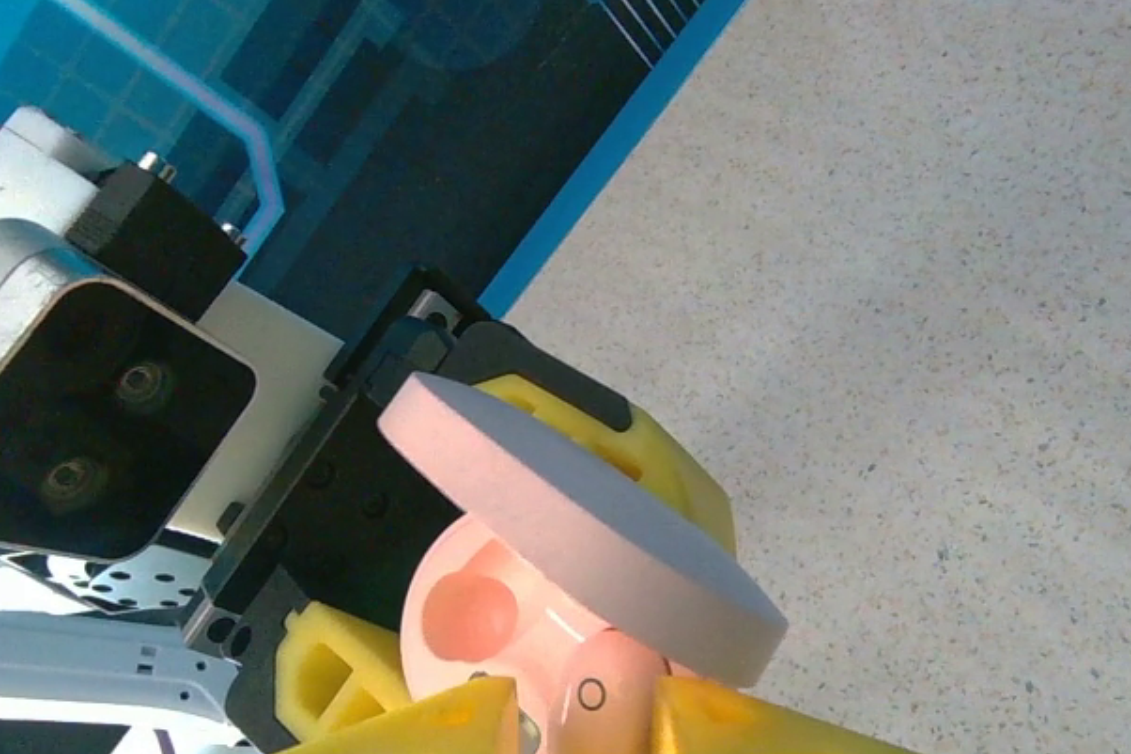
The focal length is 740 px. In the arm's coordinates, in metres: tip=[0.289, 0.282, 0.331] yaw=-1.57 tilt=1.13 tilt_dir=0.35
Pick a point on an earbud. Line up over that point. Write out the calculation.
Earbud: at (600, 719)
Going straight down, the gripper lands at: (586, 713)
Offset right in the image ≈ 0.003 m
Offset up in the image ≈ -0.001 m
Image right, in the arm's axes = (cos(yaw), sin(yaw)) = (cos(-1.57), sin(-1.57)) = (0.001, -1.000)
Image up, in the arm's axes = (-sin(yaw), cos(yaw)) = (1.000, 0.001)
Move = offset right × image right + offset up × image up = 0.003 × (0.001, -1.000) + (-0.001) × (1.000, 0.001) = (-0.001, -0.003) m
Target = tip + move = (0.289, 0.282) + (-0.001, -0.003) = (0.288, 0.279) m
Distance to move = √((-0.001)² + (-0.003)²) = 0.003 m
Lined up already (within 0.02 m)? 0.003 < 0.02, so yes
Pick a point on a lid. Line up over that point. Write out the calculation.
Lid: at (575, 518)
Going straight down, the gripper lands at: (586, 713)
Offset right in the image ≈ 0.014 m
Offset up in the image ≈ 0.016 m
Image right, in the arm's axes = (cos(yaw), sin(yaw)) = (cos(-1.57), sin(-1.57)) = (0.001, -1.000)
Image up, in the arm's axes = (-sin(yaw), cos(yaw)) = (1.000, 0.001)
Move = offset right × image right + offset up × image up = 0.014 × (0.001, -1.000) + 0.016 × (1.000, 0.001) = (0.016, -0.014) m
Target = tip + move = (0.289, 0.282) + (0.016, -0.014) = (0.305, 0.268) m
Distance to move = √(0.016² + (-0.014)²) = 0.021 m
Lined up already (within 0.02 m)? 0.021 ≥ 0.02, so no
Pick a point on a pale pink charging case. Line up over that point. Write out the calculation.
Pale pink charging case: at (562, 553)
Going straight down, the gripper lands at: (586, 713)
Offset right in the image ≈ 0.011 m, after correcting for the viewing angle (in raw pixels, the point is left of the landing spot)
Offset up in the image ≈ 0.013 m
Image right, in the arm's axes = (cos(yaw), sin(yaw)) = (cos(-1.57), sin(-1.57)) = (0.001, -1.000)
Image up, in the arm's axes = (-sin(yaw), cos(yaw)) = (1.000, 0.001)
Move = offset right × image right + offset up × image up = 0.011 × (0.001, -1.000) + 0.013 × (1.000, 0.001) = (0.013, -0.011) m
Target = tip + move = (0.289, 0.282) + (0.013, -0.011) = (0.302, 0.271) m
Distance to move = √(0.013² + (-0.011)²) = 0.017 m
Lined up already (within 0.02 m)? 0.017 < 0.02, so yes
